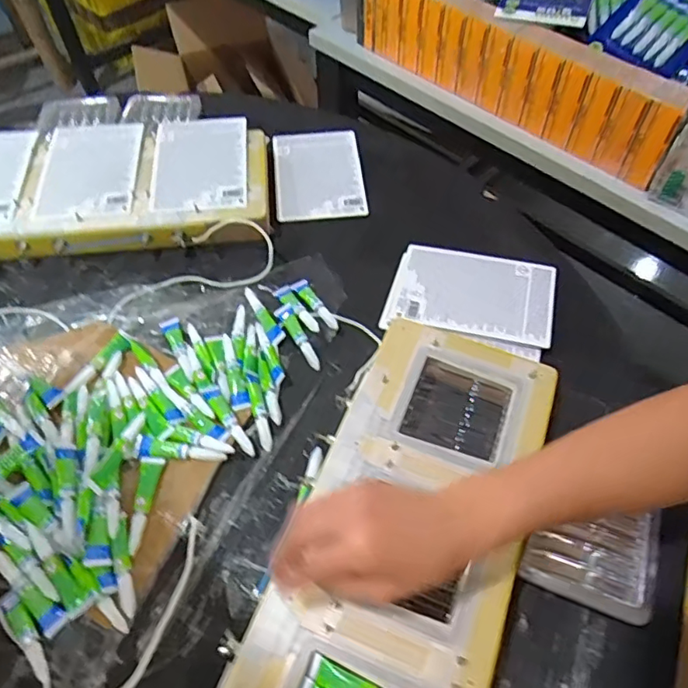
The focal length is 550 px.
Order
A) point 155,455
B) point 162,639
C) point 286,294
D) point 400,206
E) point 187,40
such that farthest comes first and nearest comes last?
1. point 187,40
2. point 400,206
3. point 286,294
4. point 155,455
5. point 162,639

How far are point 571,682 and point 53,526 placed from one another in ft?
1.402

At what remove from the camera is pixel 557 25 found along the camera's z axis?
0.703 metres

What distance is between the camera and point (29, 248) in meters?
0.634

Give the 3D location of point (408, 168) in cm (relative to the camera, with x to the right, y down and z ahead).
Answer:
(8.8, -23.7, 74.6)

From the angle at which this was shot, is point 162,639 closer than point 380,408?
Yes

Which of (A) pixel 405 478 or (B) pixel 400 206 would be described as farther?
(B) pixel 400 206

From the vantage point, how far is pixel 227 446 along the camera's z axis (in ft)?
1.638

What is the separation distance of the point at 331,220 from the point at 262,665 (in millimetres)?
492

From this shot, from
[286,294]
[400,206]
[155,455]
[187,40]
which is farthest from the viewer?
[187,40]

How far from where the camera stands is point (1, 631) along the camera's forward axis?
0.432 m

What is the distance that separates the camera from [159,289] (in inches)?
24.75

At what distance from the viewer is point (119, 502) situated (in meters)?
0.472

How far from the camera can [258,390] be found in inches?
21.18

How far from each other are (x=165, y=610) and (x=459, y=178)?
1.950 feet

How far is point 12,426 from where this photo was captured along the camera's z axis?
50.7cm

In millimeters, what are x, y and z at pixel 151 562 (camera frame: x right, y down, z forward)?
(-160, 181, 458)

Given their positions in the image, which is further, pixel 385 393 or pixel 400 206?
pixel 400 206

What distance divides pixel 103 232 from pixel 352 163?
32.7 centimetres

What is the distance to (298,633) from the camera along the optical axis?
1.314 feet

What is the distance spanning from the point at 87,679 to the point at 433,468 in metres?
0.310

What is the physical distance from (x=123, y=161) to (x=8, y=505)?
1.399ft

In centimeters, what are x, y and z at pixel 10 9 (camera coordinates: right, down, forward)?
(-122.0, -122.3, 201.9)
